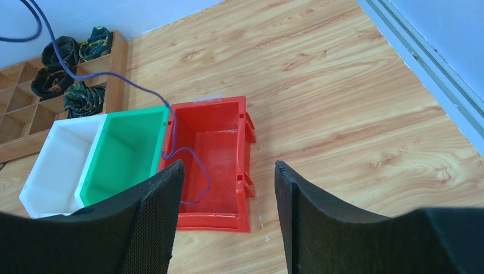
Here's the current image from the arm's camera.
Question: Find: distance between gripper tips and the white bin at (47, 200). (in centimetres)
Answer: 42.3 cm.

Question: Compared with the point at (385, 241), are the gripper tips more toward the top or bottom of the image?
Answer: Top.

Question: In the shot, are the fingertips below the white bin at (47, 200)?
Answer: No.

